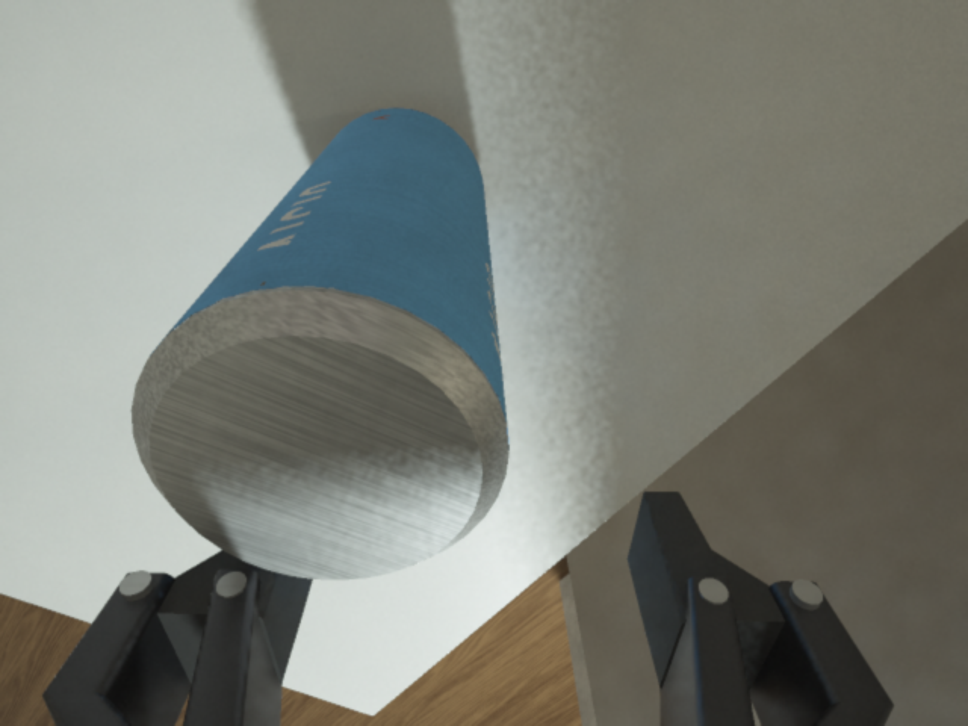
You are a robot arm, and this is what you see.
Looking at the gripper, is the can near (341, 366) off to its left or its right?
left
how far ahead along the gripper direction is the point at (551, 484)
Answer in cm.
11.0 cm
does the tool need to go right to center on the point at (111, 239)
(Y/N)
N
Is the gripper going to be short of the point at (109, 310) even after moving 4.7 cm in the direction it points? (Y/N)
Y
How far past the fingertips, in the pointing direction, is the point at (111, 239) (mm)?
108 mm
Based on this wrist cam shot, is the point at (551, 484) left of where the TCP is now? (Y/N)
N
